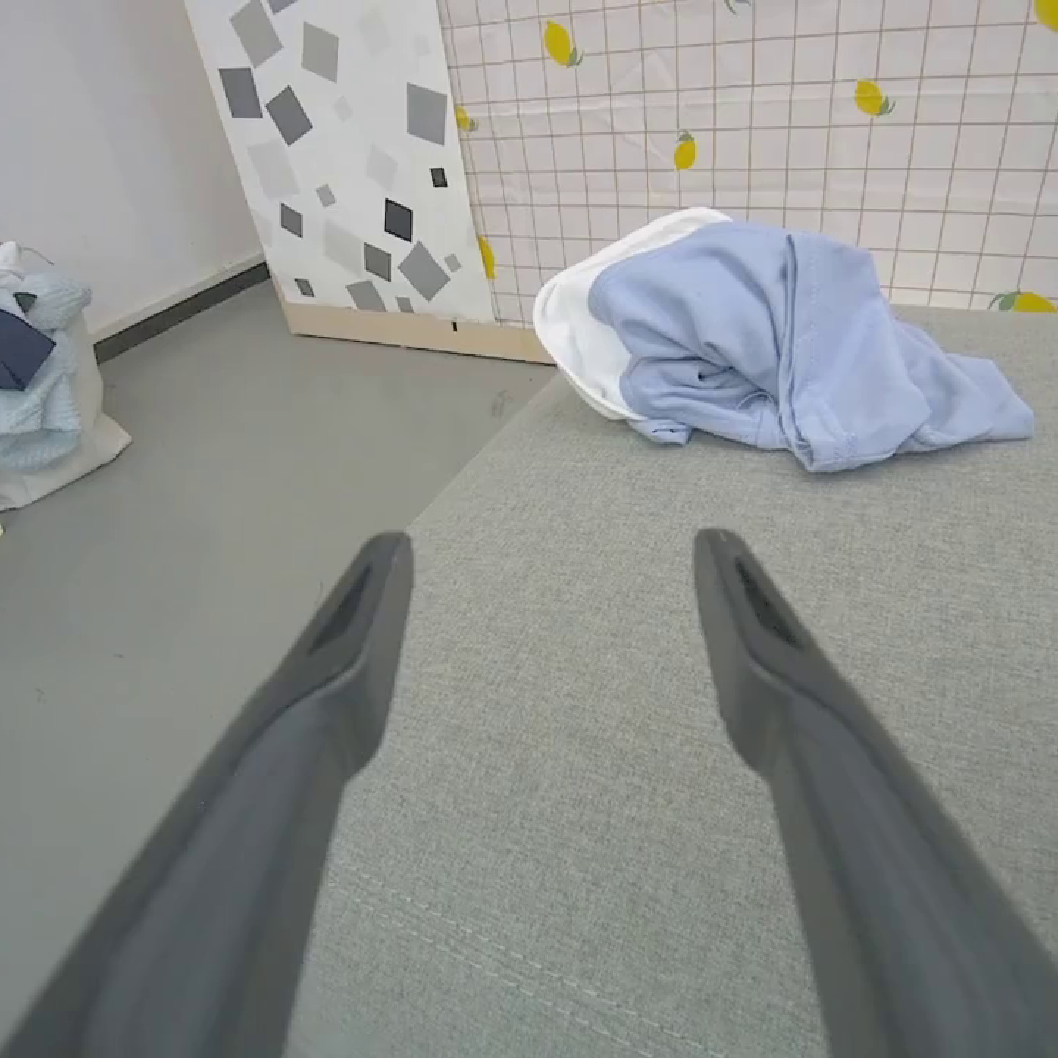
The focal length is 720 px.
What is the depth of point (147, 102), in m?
1.567
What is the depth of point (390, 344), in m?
1.482
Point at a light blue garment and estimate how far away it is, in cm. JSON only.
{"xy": [778, 362], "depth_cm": 37.9}
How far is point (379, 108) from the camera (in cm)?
115.6
